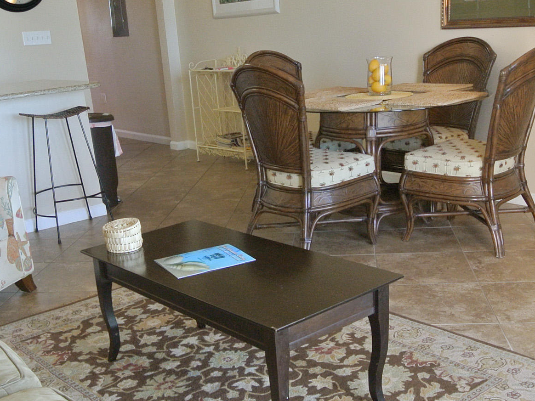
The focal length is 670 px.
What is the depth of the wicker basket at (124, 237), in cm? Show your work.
Opposite edges: (102, 234), (141, 234)
Actual size ≈ 13.9 cm
Apparent size = 141 - 102 = 39 px
Depth = focal length · actual size / apparent size = 670 · 13.9 / 39 = 238.8 cm
